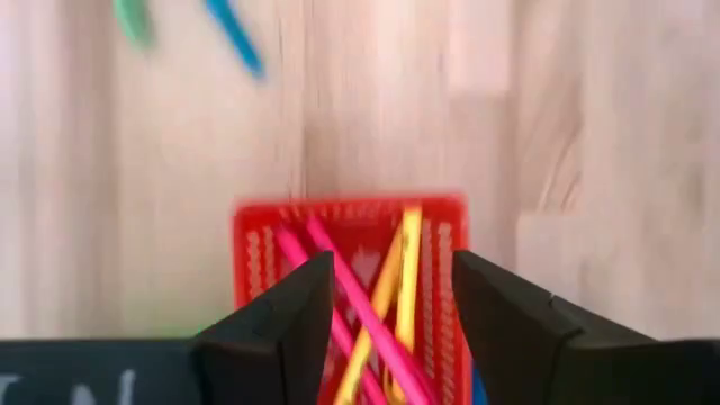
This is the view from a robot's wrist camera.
[request] how far from the red basket @ x=253, y=243 are the gripper tips right now
I need it in millimetres.
[reply] 98 millimetres
